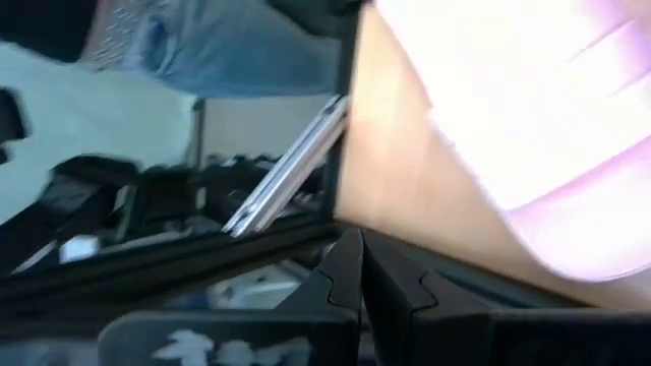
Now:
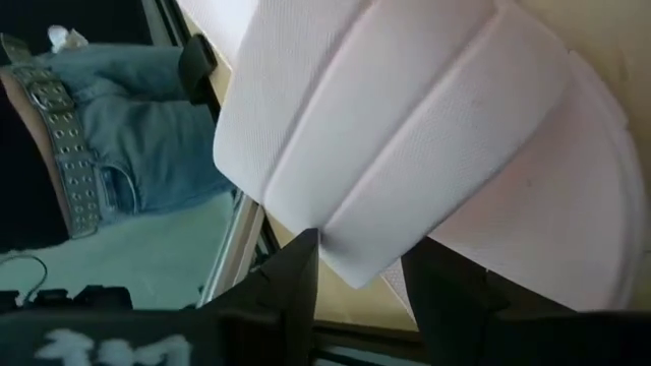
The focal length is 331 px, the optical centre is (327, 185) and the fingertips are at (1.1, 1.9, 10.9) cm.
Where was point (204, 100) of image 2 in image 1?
[348, 14]
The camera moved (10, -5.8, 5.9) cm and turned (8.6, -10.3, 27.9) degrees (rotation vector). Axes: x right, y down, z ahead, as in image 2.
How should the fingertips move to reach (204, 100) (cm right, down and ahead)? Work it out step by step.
Match in image 1: (348, 14)
Lens distortion: small
Corrected for the turn = (348, 14) rotated by (-8.6, 10.3, -27.9) degrees = (336, 66)
Disparity in x = 336 − 204 = 132 px
Pixels from centre = 336 − 327 = 9 px
Depth = (focal length × move right − pixels from centre × move ahead) ÷ disparity = (331 × 10 − 9 × 5.9) ÷ 132 = (3310 − 53.1) ÷ 132 = 3256.9 ÷ 132 = 24.7 cm
Right of the camera = (x − centre x) × depth ÷ focal length = (204 − 327) × 24.7 ÷ 331 = -9.2 cm
Down from the camera = (y − centre y) × depth ÷ focal length = (100 − 185) × 24.7 ÷ 331 = -6.3 cm
From the fingertips = (right, down, depth) − fingertips = (-9.2, -6.3, 24.7) − (1.1, 1.9, 10.9) = (-10.3, -8.2, 13.8) cm
Between the fingers? no
